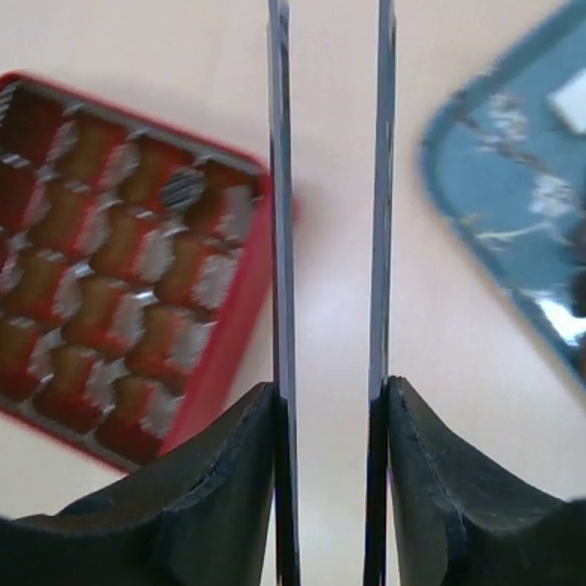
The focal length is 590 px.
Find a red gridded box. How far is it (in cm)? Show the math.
Location: (90, 287)
Opposite edges: (36, 427), (152, 122)
Size in pixels = sqrt((152 - 36)^2 + (427 - 122)^2) = 326 px
True size: about 17.7 cm
Depth = focal length * true size / size in pixels = 590 * 17.7 / 326 = 32.0 cm
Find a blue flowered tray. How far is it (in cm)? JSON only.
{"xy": [504, 170], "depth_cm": 33.6}
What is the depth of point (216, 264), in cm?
34.5
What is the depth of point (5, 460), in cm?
37.9
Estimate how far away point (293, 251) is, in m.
0.356
